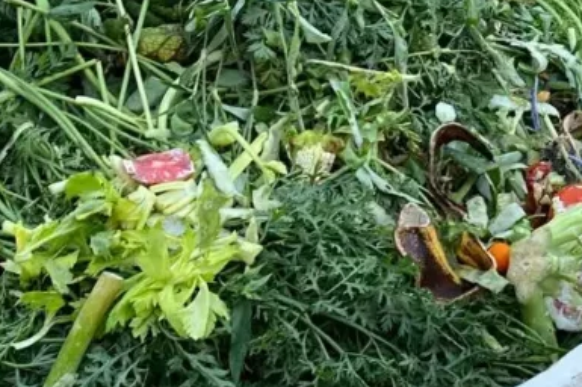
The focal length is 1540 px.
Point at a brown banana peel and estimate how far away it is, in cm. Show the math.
Location: (428, 254)
Edge pixels: (402, 207), (454, 298)
Size in the image = √((454 − 402)² + (298 − 207)²) = 105 px
Actual size ≈ 7.3 cm
Distance = focal length × actual size ÷ size in the image = 1540 × 7.3 ÷ 105 = 107.1 cm
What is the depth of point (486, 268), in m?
1.109
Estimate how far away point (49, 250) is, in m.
1.020
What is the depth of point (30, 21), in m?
1.139
